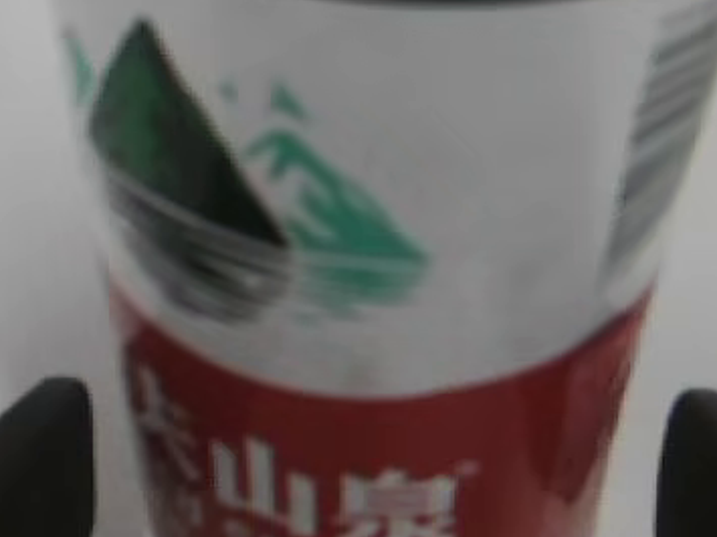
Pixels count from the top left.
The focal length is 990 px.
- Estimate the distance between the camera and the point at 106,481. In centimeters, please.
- 16.8 centimetres
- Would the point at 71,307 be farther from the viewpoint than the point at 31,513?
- Yes
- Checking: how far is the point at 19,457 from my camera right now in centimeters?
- 9.9 centimetres
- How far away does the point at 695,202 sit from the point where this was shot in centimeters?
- 22.5 centimetres
